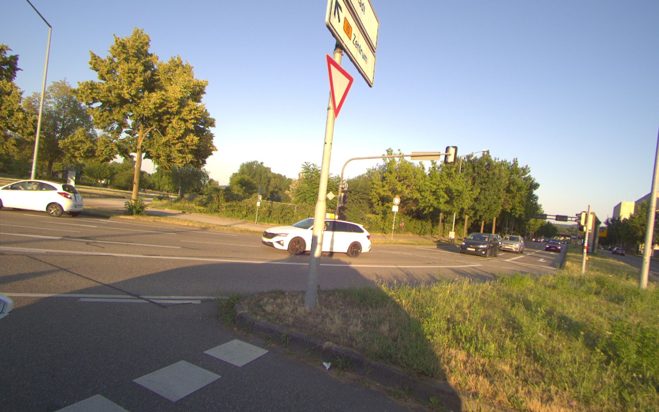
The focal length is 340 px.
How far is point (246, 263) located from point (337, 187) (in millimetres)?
23034

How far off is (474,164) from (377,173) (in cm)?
1464

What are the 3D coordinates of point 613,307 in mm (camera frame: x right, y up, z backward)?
(6448, -2030, -7720)

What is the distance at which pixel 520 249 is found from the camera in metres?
32.8

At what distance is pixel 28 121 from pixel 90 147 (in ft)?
13.4

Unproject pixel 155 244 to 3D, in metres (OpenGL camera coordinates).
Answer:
(-5.50, -0.90, -10.62)

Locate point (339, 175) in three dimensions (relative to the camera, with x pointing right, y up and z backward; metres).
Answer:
(0.83, 3.80, -33.53)

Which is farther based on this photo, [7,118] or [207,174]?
[207,174]

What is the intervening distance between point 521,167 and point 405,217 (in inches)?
1119

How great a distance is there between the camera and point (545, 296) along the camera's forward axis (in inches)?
285

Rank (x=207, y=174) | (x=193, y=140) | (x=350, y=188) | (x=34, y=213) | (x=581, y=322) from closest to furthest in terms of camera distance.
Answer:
(x=581, y=322), (x=34, y=213), (x=193, y=140), (x=350, y=188), (x=207, y=174)

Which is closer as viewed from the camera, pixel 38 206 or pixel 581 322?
pixel 581 322

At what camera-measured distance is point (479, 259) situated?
21.0 m

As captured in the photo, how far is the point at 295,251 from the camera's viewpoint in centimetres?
1301

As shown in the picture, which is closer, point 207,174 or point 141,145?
point 141,145

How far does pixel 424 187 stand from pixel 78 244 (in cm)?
2878

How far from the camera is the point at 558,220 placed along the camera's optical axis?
245 ft

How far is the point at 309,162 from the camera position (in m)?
32.9

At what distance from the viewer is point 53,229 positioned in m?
11.0

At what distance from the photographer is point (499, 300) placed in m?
6.80

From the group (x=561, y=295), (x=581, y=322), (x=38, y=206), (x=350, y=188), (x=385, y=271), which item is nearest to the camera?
(x=581, y=322)

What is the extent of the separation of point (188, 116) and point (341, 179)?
55.8 feet

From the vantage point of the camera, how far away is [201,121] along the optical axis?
2227cm
